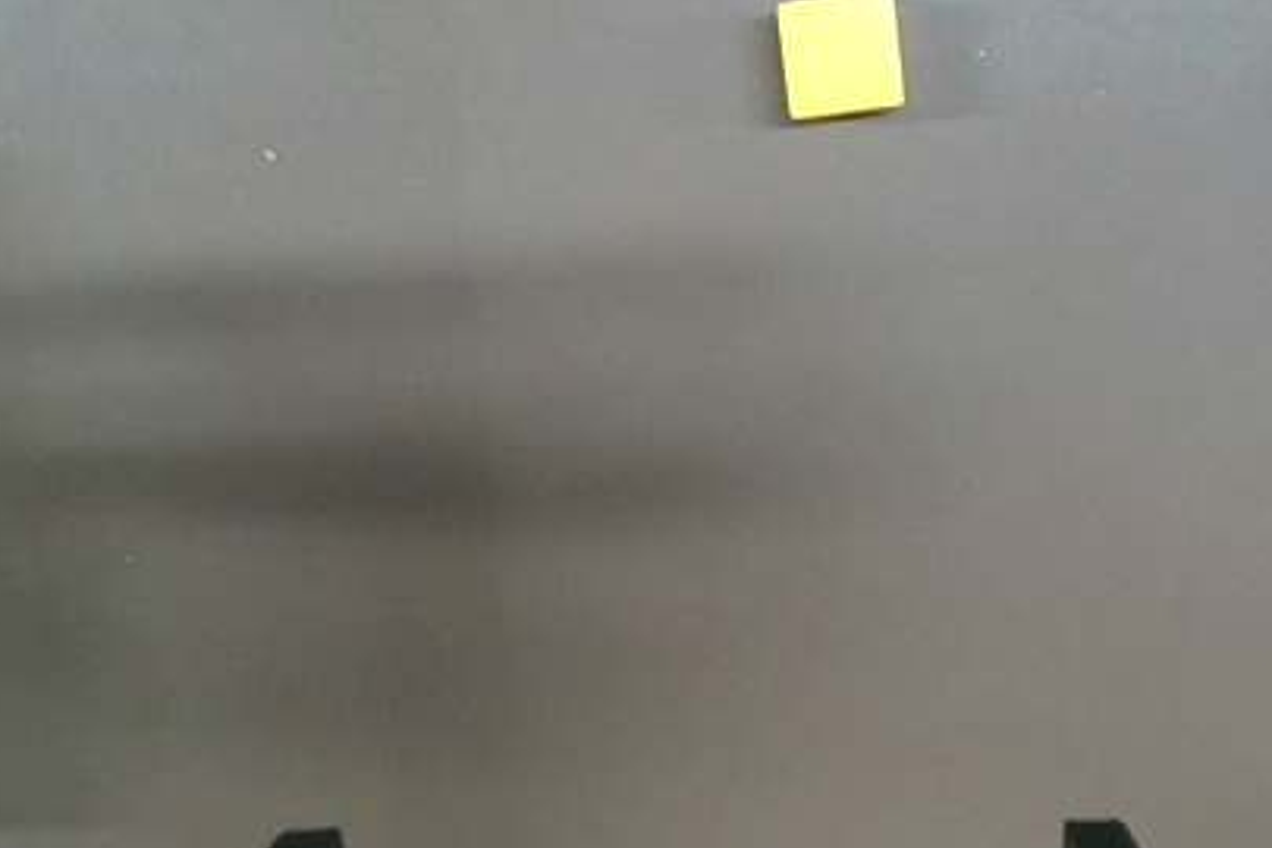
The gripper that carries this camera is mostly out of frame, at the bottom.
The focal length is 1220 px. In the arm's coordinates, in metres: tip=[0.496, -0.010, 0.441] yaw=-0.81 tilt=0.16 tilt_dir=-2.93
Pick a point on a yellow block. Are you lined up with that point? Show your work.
Yellow block: at (840, 54)
Where the gripper would land: (831, 295)
Gap right in the image ≈ 0.005 m
Gap up in the image ≈ 0.113 m
Image right, in the arm's axes = (cos(yaw), sin(yaw)) = (cos(-0.81), sin(-0.81)) = (0.689, -0.724)
Image up, in the arm's axes = (-sin(yaw), cos(yaw)) = (0.724, 0.689)
Move = gap right × image right + gap up × image up = 0.005 × (0.689, -0.724) + 0.113 × (0.724, 0.689) = (0.085, 0.074) m
New position = tip + move = (0.496, -0.010) + (0.085, 0.074) = (0.581, 0.064) m
Length of the move = √(0.085² + 0.074²) = 0.113 m
Lined up (within 0.02 m)? 0.113 ≥ 0.02, so no
